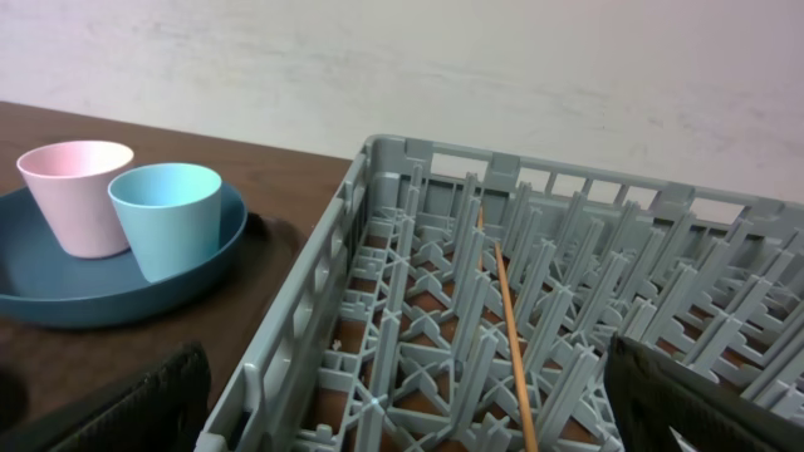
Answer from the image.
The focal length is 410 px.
Query: Bucketing x into two bins where bin 0 is the right half, which does the part of the blue plate at pixel (88, 281) fall in, column 1 or column 0?
Result: column 1
Query: With col = 1 - int(2 * x / width), which index would the grey rack at pixel (651, 274) get, column 1 or column 0?
Result: column 0
